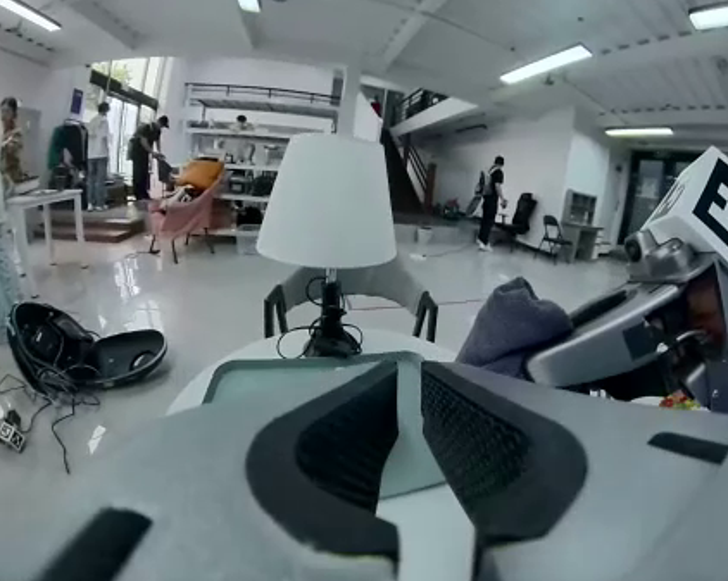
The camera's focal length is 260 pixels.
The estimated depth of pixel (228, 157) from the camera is 293.6 cm.
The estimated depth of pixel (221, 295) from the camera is 199.6 cm.
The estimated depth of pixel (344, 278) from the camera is 97.4 cm.
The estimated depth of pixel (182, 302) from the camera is 181.9 cm.
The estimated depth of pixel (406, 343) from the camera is 51.8 cm.
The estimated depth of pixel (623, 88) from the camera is 175.5 cm.
